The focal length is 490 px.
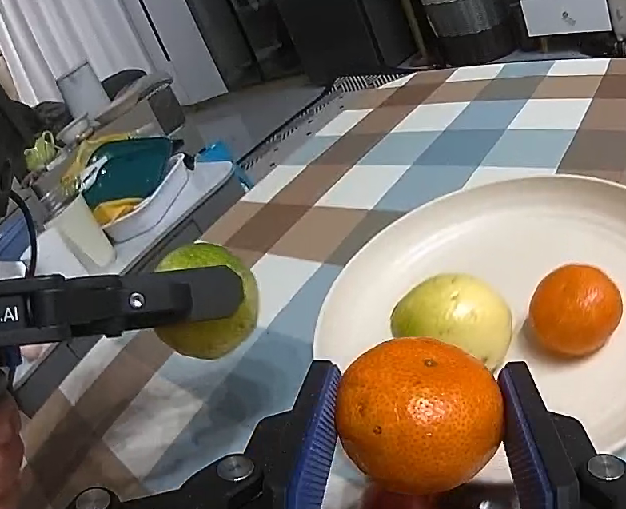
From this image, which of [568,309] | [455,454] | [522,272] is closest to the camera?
[455,454]

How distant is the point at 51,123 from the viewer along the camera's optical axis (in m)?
2.042

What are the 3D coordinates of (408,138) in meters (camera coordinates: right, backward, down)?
(0.098, -0.504, -0.123)

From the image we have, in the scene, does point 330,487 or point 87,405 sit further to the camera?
point 87,405

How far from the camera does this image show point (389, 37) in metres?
2.572

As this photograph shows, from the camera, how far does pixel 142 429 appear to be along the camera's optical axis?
1.058 ft

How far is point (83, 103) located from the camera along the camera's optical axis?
1.626 m

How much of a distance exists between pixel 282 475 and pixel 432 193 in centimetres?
34.1

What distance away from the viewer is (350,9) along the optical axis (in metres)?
2.463

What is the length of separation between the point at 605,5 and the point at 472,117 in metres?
1.842

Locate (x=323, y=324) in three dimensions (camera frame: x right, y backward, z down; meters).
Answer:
(0.006, -0.279, 0.040)

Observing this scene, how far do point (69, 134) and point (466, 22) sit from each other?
1845 millimetres

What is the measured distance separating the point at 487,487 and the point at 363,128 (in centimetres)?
48.1

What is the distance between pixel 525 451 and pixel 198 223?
912 millimetres

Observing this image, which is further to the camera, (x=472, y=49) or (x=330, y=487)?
(x=472, y=49)

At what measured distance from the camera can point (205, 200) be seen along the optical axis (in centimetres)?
95.7

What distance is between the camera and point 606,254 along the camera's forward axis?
9.97 inches

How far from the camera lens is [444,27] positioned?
2.233 meters

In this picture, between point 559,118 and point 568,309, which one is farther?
point 559,118

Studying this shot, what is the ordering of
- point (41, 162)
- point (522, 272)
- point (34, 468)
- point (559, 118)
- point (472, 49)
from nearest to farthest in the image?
point (522, 272) < point (34, 468) < point (559, 118) < point (41, 162) < point (472, 49)

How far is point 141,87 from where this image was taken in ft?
6.677

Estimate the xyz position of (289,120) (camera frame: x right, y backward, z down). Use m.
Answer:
(-0.140, -2.576, -0.715)

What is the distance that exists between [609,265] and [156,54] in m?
4.207
